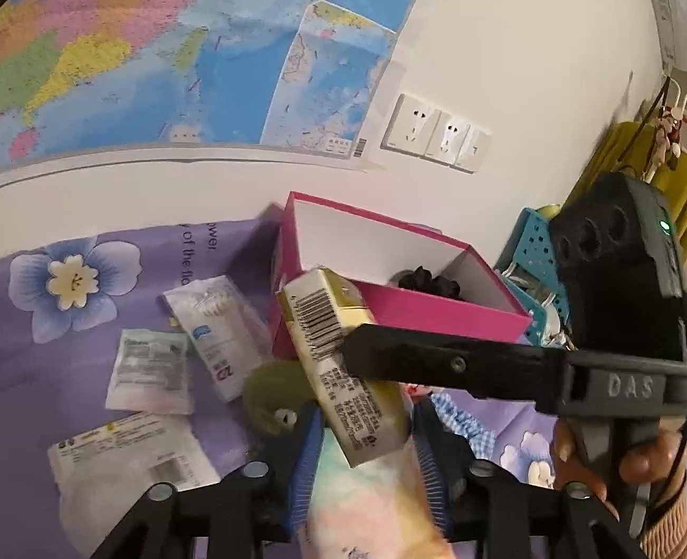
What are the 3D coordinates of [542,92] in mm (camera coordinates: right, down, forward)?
(415, -432, 530)

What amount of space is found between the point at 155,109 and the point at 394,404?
1.089ft

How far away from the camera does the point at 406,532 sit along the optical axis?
5.72 inches

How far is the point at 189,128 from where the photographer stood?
287mm

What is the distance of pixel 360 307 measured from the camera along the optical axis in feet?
0.42

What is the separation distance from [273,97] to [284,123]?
0.120 ft

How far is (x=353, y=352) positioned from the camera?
109 mm

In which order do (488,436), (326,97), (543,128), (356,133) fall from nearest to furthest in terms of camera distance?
1. (488,436)
2. (326,97)
3. (356,133)
4. (543,128)

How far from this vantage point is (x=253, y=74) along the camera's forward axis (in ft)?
0.94

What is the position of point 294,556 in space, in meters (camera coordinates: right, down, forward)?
(-0.038, 0.182, 0.158)

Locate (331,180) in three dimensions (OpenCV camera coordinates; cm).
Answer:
(-1.8, -13.6, 43.6)

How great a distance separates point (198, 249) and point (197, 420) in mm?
197

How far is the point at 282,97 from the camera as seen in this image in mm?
322

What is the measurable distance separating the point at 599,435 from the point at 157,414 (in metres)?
0.28

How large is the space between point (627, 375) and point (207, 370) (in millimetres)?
289

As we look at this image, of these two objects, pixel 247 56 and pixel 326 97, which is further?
pixel 326 97

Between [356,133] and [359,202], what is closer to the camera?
[356,133]

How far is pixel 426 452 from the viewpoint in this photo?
0.09 metres

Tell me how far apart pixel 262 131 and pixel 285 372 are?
26.5 centimetres

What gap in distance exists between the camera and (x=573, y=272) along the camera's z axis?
0.477 feet

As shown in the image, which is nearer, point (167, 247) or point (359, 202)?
point (167, 247)

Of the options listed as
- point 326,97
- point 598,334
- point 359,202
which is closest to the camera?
point 598,334

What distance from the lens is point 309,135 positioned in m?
0.37
